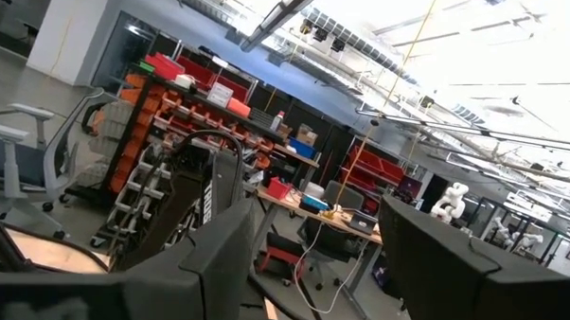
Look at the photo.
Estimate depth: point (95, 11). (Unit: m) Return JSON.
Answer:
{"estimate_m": 4.52}
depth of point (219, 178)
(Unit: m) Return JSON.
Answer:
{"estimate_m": 0.35}
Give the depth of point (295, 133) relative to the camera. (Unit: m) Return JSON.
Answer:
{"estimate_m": 4.94}
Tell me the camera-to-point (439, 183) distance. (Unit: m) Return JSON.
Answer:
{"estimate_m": 5.22}
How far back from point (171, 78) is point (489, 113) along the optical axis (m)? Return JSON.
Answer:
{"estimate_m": 2.27}
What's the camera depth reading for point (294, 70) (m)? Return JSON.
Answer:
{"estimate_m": 5.04}
